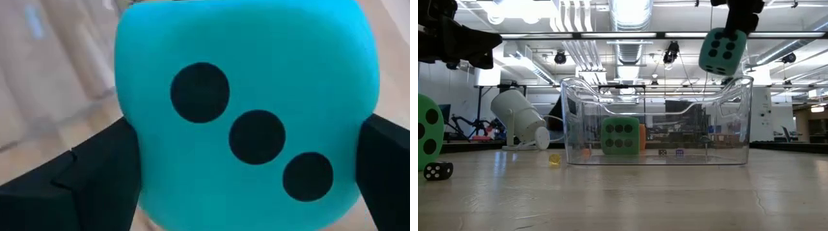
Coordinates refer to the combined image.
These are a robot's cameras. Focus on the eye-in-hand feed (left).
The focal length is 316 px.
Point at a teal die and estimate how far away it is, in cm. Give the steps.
Pixel: (245, 113)
Edge pixels: (132, 126), (372, 112)
Size in pixels = √((372 - 132)² + (126 - 112)²) = 240 px
Actual size ≈ 7.0 cm
Distance from the camera = focal length · actual size / size in pixels = 316 · 7.0 / 240 = 9.2 cm
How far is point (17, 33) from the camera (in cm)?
35.2
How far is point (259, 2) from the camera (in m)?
0.084
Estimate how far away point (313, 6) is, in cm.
8.5
